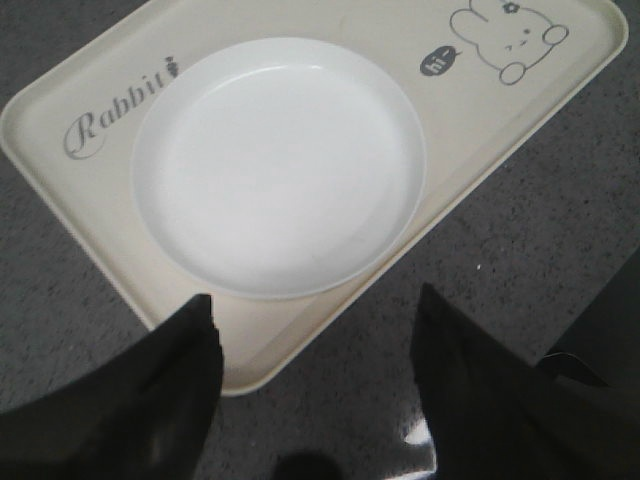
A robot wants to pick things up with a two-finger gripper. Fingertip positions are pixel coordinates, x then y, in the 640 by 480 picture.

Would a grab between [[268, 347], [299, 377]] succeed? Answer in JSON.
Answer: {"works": true}

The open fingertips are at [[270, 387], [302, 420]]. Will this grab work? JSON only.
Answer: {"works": false, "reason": "finger_hits_object"}

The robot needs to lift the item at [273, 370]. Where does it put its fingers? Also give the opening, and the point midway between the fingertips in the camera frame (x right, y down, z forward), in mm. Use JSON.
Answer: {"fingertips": [[283, 335], [312, 366]], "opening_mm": 23, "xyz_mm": [-13, 74, 274]}

